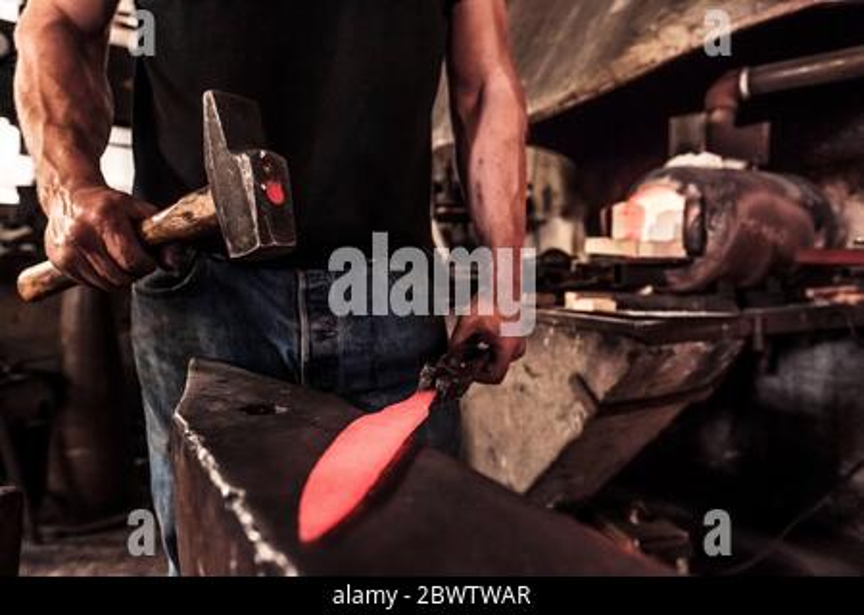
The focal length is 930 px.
How wide is the metal tongs, so I know how far to open the claw? (Unit: inches) Return JSON. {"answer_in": 2.0}
Is the blue jeans's width under 20 in? Return JSON. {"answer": true}
How far is the blue jeans at (x=271, y=348) located from the hammer at (x=219, y=204)? (Unit: inches) Return JSON. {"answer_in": 8.9}
